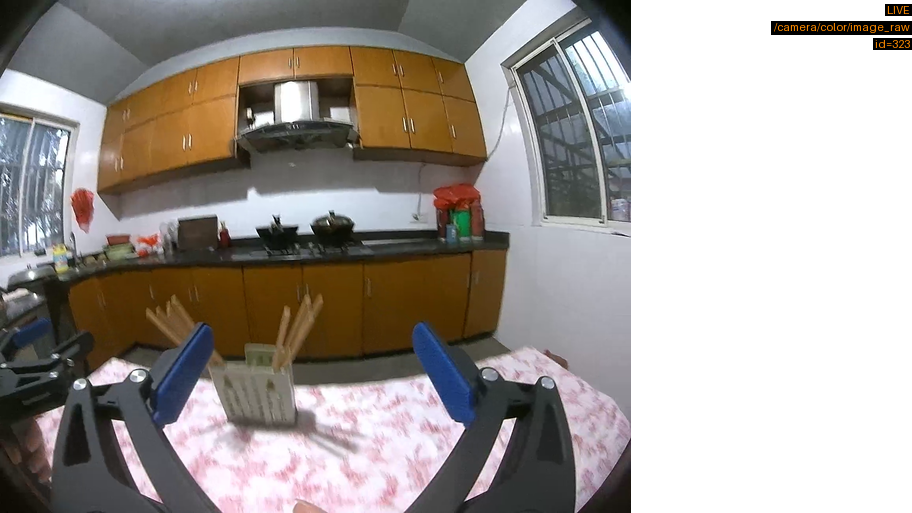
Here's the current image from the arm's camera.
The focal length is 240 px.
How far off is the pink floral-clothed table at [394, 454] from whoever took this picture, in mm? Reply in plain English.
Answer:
The depth is 269 mm.
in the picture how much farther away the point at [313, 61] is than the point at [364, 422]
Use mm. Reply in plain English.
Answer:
The point at [313, 61] is 1094 mm farther back.
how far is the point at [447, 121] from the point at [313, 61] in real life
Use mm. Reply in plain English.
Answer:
Best guess: 1163 mm.
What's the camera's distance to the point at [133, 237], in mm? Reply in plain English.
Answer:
Maybe 2048 mm.
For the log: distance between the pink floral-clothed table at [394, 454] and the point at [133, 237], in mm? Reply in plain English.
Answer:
About 2752 mm.
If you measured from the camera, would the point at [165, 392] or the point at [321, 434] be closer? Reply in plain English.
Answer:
The point at [165, 392] is nearer the lens.
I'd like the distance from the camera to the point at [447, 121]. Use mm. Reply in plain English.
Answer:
It's roughly 1485 mm from the lens.
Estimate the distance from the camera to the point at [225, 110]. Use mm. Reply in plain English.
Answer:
1519 mm.
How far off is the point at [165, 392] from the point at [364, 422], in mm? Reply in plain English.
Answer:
I'd say 407 mm.
